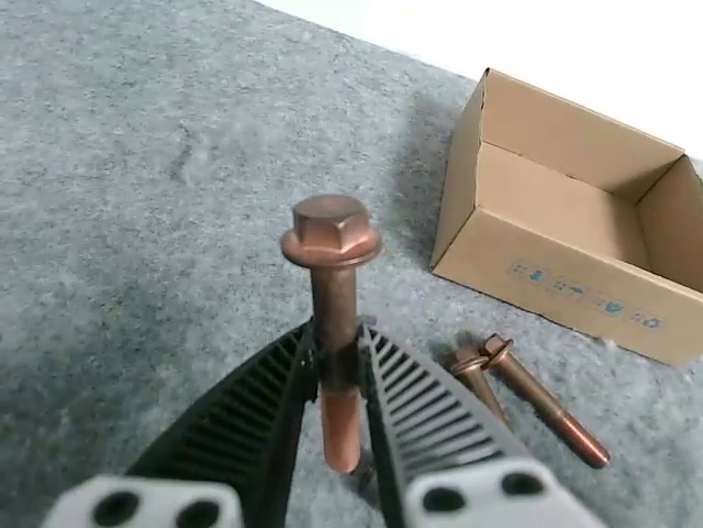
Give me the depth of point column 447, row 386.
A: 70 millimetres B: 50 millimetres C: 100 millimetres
C: 100 millimetres

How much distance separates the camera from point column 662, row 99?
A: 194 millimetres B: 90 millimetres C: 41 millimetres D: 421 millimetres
D: 421 millimetres

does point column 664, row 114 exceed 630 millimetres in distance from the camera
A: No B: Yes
A: No

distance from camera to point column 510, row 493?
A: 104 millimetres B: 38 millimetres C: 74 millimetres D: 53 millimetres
C: 74 millimetres

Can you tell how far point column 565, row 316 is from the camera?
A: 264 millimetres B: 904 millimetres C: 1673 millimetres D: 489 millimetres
A: 264 millimetres

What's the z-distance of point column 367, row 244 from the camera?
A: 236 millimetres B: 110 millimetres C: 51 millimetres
B: 110 millimetres

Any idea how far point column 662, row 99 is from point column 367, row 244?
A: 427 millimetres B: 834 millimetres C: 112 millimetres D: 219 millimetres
A: 427 millimetres

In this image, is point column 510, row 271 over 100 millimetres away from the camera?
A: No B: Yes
B: Yes

